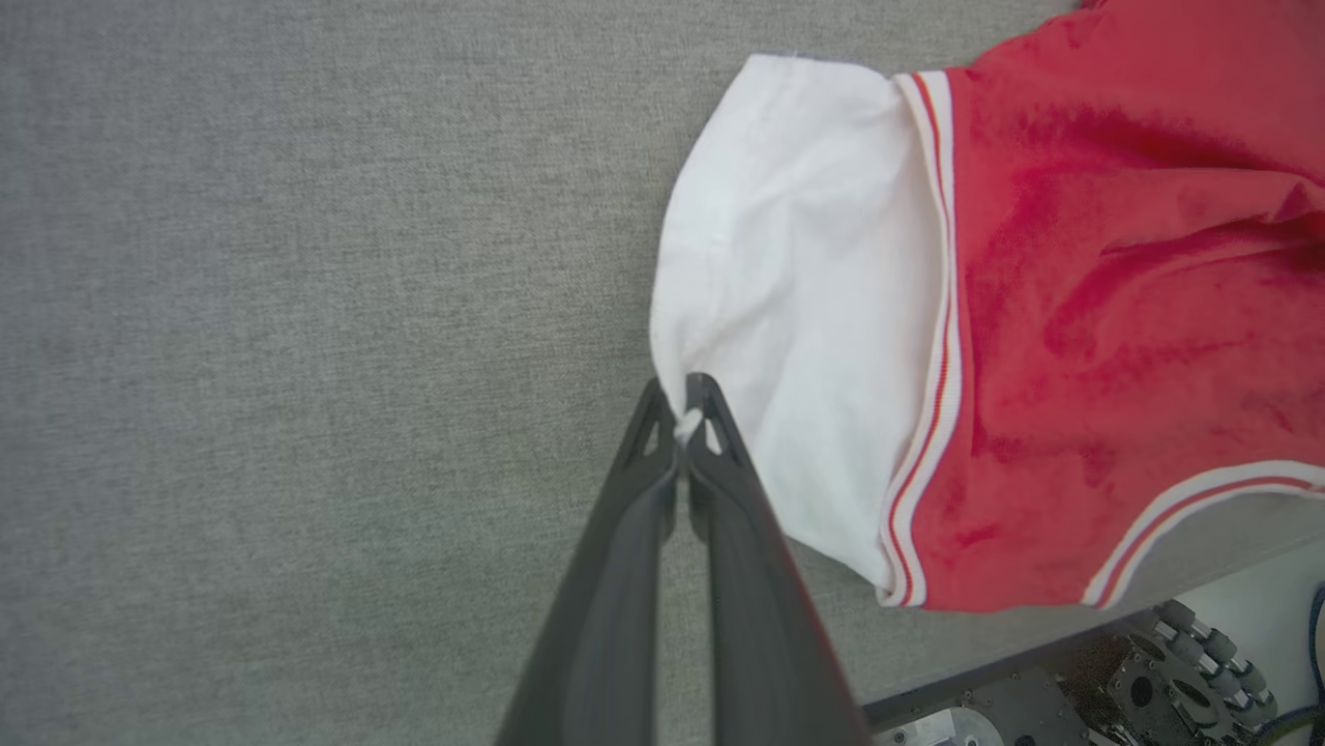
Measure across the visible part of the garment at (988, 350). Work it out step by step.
Physical span ≈ 18.2 cm
Edges: (988, 53), (988, 609)
Span in the image = 609 - 53 = 556 px
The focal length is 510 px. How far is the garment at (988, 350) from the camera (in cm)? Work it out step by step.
Distance from the camera = focal length * physical span / span in the image = 510 * 18.2 / 556 = 16.7 cm
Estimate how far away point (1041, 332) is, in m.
0.160
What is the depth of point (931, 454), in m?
0.149
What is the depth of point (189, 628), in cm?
12.3
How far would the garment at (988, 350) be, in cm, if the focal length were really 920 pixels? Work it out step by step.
Distance from the camera = focal length * physical span / span in the image = 920 * 18.2 / 556 = 30.1 cm
